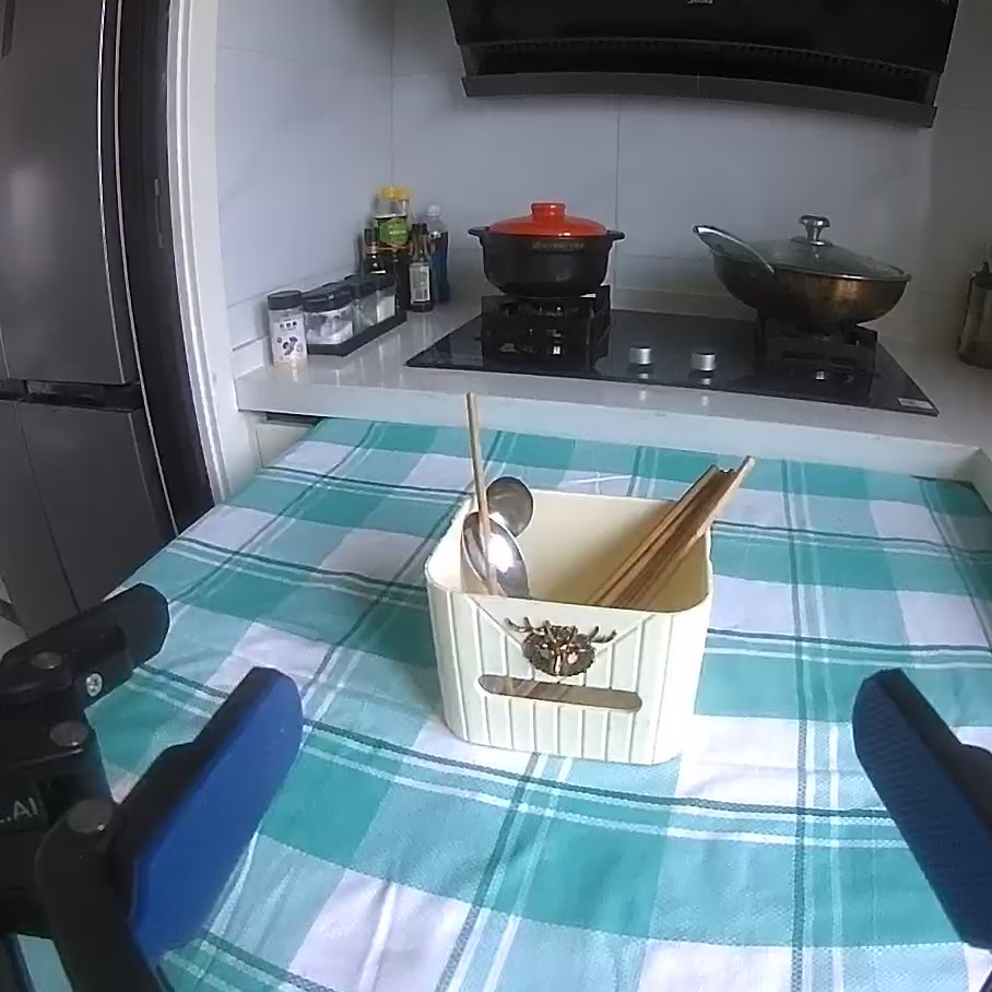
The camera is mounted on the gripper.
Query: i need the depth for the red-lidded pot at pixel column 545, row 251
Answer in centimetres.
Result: 98.1 centimetres
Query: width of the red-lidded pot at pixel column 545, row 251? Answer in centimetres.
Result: 20.0 centimetres
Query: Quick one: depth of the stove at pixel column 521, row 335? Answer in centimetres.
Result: 103.3 centimetres
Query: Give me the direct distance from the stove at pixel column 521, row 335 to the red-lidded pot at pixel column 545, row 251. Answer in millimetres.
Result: 138 millimetres
